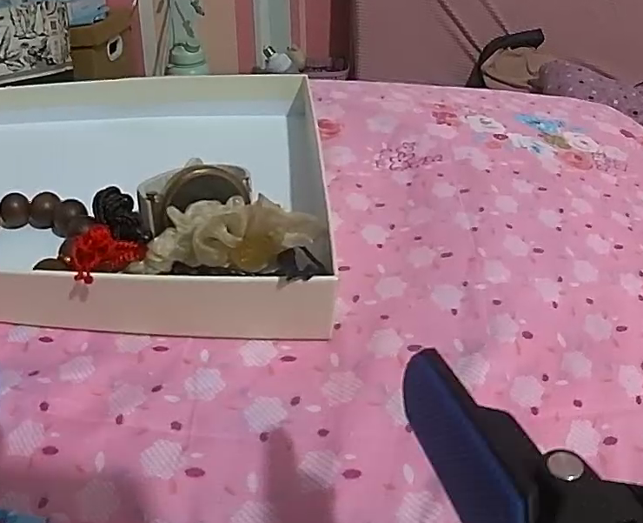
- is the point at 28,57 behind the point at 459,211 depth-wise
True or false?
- True.
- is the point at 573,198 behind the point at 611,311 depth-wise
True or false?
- True.
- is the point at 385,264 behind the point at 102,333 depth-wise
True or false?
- True.
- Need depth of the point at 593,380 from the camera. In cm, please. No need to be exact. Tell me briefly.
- The distance between the lens and the point at 593,380 is 20cm.
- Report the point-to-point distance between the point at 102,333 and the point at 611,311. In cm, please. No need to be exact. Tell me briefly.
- The direct distance between the point at 102,333 and the point at 611,311 works out to 24cm.
